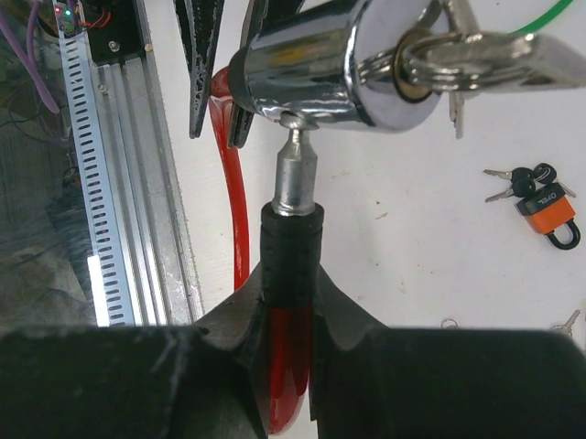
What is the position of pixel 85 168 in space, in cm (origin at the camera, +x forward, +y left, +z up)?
(46.0, 27.2, 6.9)

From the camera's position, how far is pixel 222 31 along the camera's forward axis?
45.6 cm

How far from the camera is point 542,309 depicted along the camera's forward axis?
0.395 m

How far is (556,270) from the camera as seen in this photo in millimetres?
397

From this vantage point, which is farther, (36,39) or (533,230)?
(36,39)

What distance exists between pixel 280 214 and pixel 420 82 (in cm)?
4.1

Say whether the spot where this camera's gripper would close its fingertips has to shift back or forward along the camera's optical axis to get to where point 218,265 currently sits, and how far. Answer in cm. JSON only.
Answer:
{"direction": "forward", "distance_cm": 28.1}

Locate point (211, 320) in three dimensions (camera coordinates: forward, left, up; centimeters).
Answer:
(8.1, 1.9, -2.2)

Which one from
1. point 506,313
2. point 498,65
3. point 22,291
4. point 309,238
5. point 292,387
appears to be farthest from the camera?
point 22,291

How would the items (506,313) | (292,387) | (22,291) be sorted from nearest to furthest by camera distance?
(292,387)
(506,313)
(22,291)

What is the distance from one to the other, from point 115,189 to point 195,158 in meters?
0.112

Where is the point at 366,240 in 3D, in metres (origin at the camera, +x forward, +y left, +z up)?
(0.418, -0.085, -0.022)

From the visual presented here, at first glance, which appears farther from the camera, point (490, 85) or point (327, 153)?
point (327, 153)

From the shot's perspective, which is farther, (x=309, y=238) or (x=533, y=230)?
(x=533, y=230)

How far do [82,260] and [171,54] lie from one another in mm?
288

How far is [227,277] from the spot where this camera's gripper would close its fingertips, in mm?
294

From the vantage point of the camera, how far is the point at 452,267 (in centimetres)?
40.7

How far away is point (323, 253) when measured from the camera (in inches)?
16.60

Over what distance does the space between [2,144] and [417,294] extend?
791 millimetres

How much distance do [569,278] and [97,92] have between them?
2.032 feet

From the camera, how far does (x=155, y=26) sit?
1.525 ft

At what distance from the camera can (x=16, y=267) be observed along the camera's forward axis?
459mm

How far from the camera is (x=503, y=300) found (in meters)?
0.399

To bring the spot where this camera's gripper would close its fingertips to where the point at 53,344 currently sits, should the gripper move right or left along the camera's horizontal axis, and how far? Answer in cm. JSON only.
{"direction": "left", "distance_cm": 2.1}

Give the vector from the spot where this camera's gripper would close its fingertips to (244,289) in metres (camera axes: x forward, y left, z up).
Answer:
(-0.045, 0.013, -0.002)

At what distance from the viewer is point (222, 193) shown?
43.8 centimetres

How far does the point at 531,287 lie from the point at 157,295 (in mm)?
437
